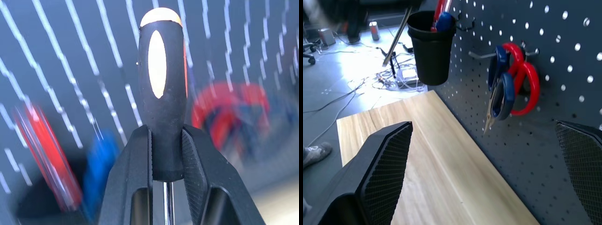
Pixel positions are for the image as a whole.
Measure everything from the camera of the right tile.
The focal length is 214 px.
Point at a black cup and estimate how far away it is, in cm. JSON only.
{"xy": [431, 46], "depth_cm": 34.0}
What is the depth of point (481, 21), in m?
0.326
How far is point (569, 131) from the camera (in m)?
0.093
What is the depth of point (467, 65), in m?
0.418
